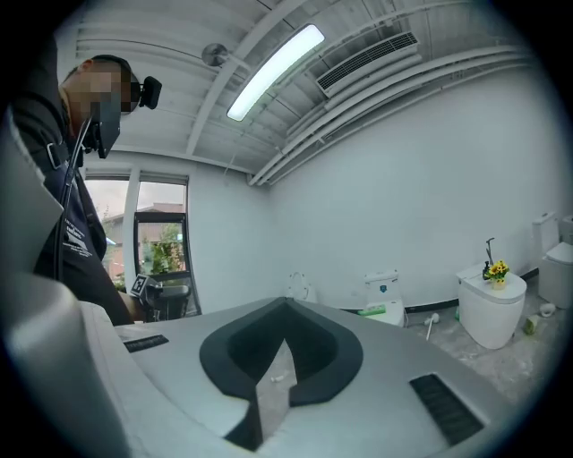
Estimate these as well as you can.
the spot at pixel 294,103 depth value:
123.9 cm
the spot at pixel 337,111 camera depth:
102.1 cm
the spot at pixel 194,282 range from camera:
102.6 cm
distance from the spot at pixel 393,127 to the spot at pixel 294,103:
116.4 cm
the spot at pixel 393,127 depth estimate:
106.6 cm
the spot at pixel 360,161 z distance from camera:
128.9 cm
